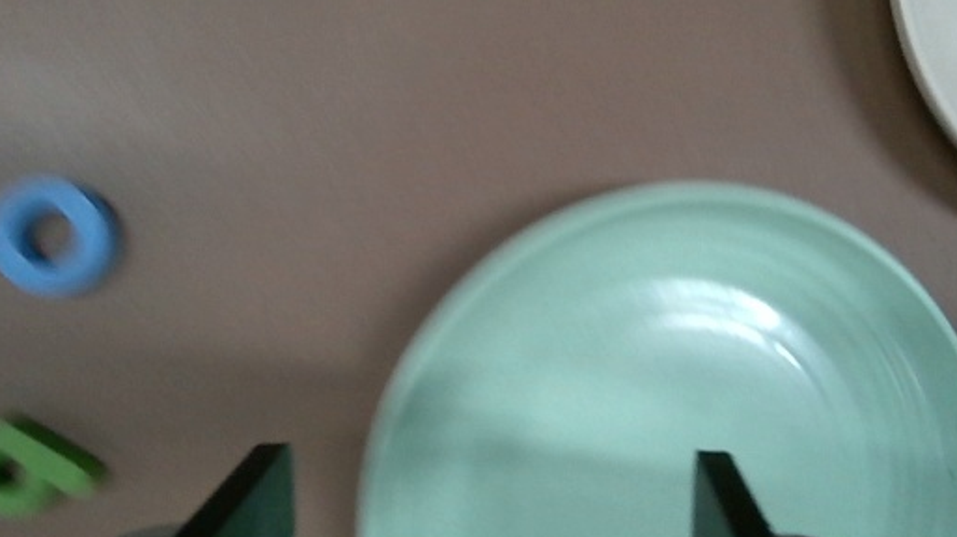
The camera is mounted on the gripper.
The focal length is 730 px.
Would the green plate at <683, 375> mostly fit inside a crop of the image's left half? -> No
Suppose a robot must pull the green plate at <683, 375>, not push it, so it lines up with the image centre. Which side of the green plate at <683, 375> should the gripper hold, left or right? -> Left
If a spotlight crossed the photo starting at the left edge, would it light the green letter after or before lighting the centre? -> Before
